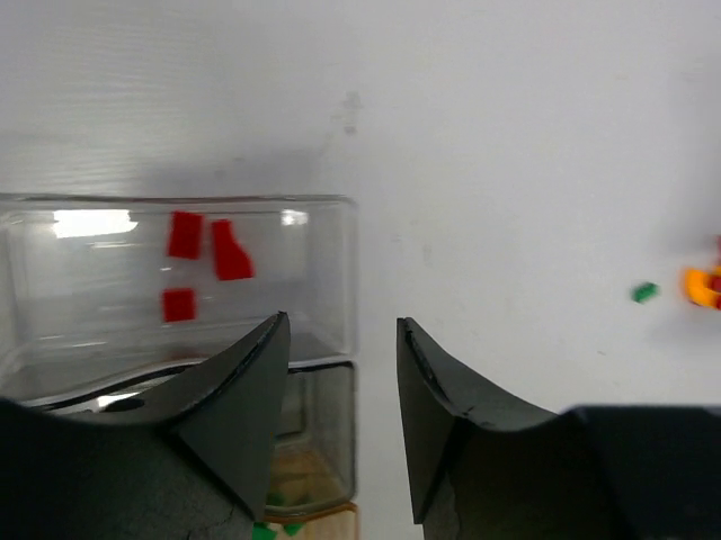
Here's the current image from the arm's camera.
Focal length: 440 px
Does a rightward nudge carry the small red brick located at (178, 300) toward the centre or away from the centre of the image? toward the centre
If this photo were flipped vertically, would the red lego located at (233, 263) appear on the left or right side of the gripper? left
